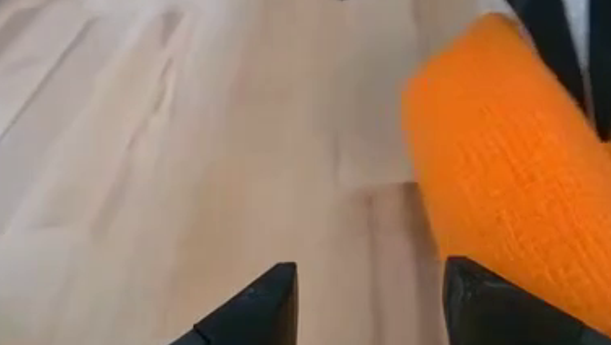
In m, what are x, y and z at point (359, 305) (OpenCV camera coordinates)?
(0.016, 0.039, 0.151)

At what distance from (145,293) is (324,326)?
0.214 ft

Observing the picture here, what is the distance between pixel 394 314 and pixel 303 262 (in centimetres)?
3.6

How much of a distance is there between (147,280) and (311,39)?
5.80 inches

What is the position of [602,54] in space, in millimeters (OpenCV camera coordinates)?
(76, -30, 132)

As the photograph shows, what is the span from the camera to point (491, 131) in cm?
12.8

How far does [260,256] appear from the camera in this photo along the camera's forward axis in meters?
0.175

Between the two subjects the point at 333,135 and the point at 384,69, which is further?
the point at 384,69

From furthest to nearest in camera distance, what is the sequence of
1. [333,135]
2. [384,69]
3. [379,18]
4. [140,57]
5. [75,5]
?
[75,5], [140,57], [379,18], [384,69], [333,135]

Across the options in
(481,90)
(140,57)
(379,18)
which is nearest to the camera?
(481,90)

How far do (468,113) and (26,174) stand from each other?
0.677ft

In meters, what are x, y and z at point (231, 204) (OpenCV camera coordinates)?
(-0.027, 0.012, 0.197)

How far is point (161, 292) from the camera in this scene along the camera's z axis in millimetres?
175

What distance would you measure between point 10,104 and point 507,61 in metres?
0.279

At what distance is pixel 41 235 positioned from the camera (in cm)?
21.4

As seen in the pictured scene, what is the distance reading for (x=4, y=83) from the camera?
1.088 ft

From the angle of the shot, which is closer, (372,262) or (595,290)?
(595,290)

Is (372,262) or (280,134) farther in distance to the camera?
(280,134)

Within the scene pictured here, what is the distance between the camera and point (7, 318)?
0.186 m

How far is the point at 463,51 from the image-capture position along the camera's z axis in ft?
0.502

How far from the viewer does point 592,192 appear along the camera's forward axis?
0.345 feet

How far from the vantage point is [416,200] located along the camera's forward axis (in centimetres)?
17.4

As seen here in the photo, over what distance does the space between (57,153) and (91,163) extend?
0.027 metres
